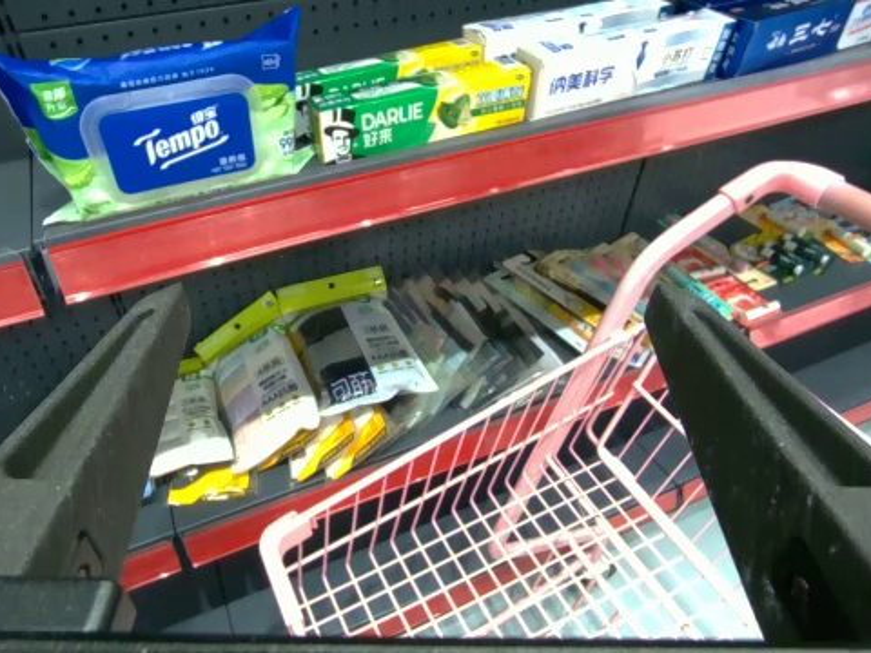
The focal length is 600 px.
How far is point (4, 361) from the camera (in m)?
0.768
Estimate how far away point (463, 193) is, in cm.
51.1
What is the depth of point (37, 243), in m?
0.401
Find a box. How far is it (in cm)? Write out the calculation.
Pixel: (372, 120)
Edges: (415, 77), (429, 140)
Size in the image = sqrt((429 - 415)^2 + (140 - 77)^2) = 65 px
Real size: about 5.2 cm
Depth = focal length * real size / size in the image = 600 * 5.2 / 65 = 48.0 cm
